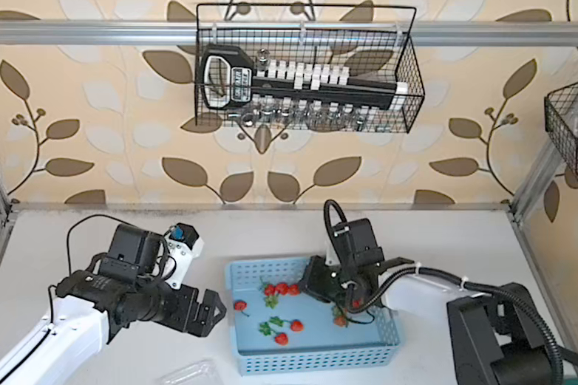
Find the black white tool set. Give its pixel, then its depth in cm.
(260, 91), 87.4 cm
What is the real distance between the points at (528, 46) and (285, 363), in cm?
70.7
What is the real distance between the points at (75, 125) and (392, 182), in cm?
69.9
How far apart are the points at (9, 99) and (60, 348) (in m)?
0.71
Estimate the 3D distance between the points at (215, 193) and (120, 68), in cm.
36.2
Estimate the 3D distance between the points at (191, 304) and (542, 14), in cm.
77.6
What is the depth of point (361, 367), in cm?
96.7
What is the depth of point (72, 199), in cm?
127.2
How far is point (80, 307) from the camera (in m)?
0.59
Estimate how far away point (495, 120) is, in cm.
110.1
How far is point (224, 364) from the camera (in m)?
0.97
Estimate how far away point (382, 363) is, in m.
0.96
